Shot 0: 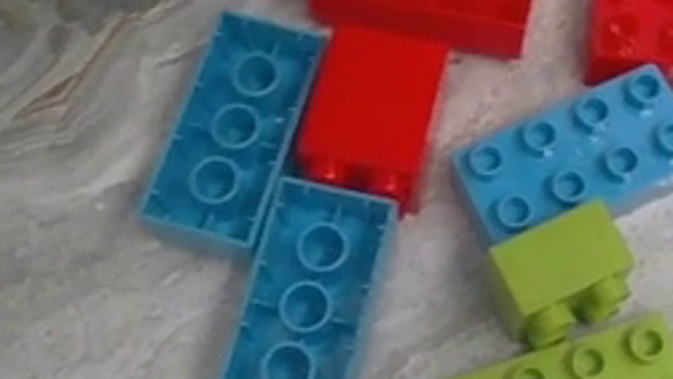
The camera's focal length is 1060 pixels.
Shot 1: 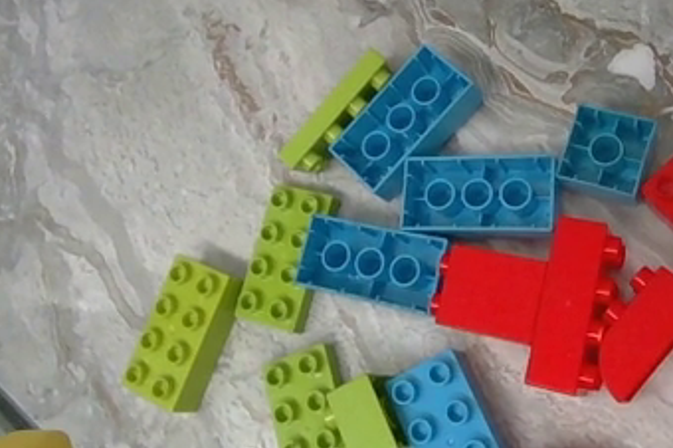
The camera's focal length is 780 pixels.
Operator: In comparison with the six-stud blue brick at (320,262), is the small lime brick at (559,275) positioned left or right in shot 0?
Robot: right
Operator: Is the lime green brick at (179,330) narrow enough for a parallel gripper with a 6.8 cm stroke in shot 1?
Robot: yes
